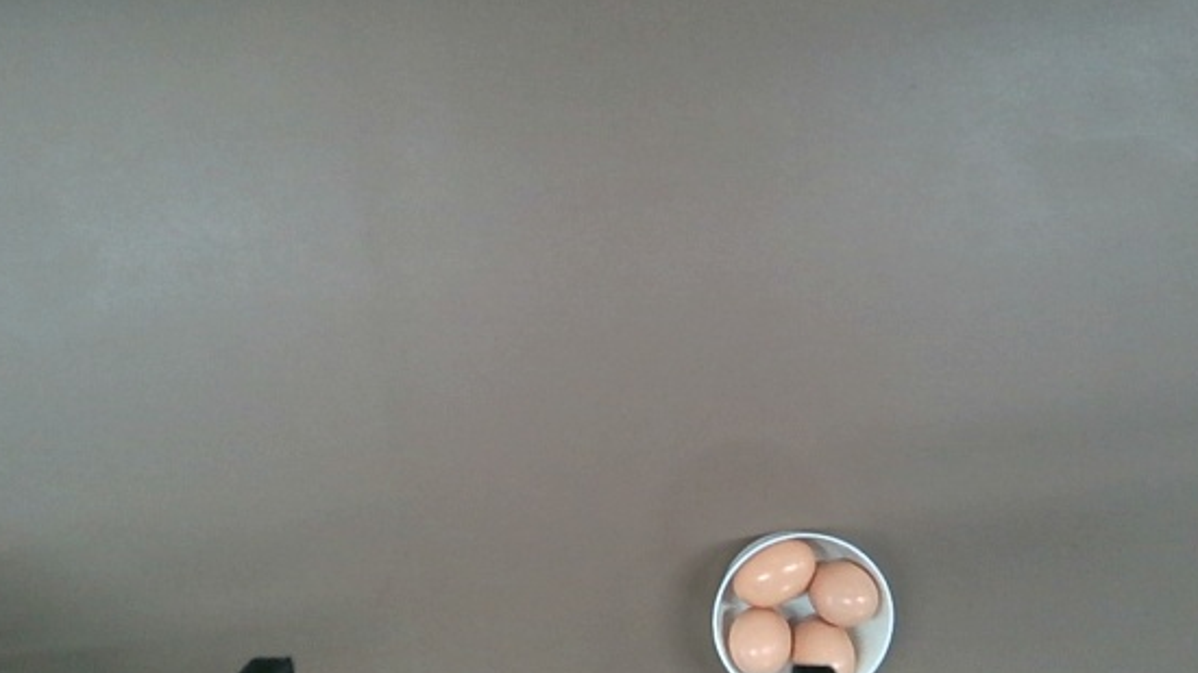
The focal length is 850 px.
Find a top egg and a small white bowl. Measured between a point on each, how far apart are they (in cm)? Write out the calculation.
Top egg: at (776, 576), depth ≈ 55.2 cm
Small white bowl: at (872, 637), depth ≈ 55.5 cm
Difference across the image ≈ 7.6 cm
Depth difference = 55.5 - 55.2 = 0.3 cm
Total distance = sqrt(difference across the image^2 + depth difference^2) = sqrt(7.6^2 + 0.3^2) = 7.6 cm
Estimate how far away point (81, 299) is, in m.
0.575
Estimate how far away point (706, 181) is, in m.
0.567
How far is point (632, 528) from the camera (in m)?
0.592
